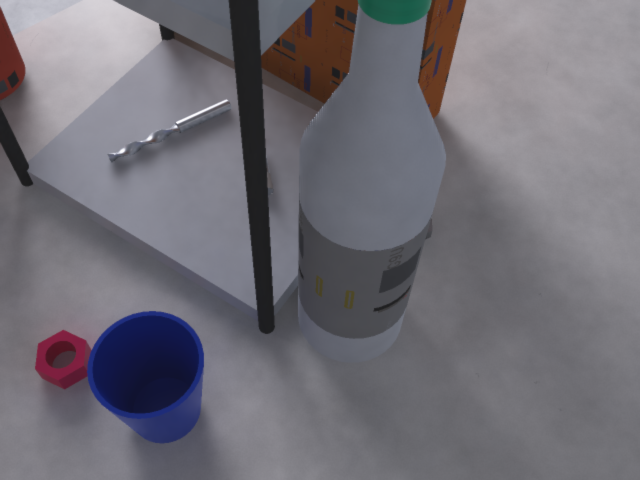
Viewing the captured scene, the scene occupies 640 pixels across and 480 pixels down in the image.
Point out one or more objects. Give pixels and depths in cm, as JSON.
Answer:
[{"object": "nut", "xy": [57, 348], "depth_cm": 51.2}, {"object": "cup", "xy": [149, 374], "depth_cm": 49.9}]

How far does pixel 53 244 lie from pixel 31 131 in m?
0.118

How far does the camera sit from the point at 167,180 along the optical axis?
58.1 centimetres

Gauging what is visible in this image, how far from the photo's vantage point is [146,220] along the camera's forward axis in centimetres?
56.0

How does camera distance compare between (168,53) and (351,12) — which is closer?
(351,12)

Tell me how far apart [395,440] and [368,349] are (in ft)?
0.204

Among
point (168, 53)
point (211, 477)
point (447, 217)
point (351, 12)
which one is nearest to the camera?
point (211, 477)

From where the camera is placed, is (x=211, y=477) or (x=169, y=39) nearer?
(x=211, y=477)

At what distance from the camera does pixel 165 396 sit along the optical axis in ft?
1.642

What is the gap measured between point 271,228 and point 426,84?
0.164m

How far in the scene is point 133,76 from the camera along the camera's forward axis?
0.639 metres

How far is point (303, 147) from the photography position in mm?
380

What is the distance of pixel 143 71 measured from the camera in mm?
643

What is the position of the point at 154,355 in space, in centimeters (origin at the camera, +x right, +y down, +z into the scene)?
(-10.8, 7.5, 48.5)

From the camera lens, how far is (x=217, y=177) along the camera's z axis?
584 mm

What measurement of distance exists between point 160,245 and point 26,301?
0.104m

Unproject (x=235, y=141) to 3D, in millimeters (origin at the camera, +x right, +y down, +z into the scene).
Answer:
(-69, -80, 604)

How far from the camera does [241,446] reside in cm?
48.8
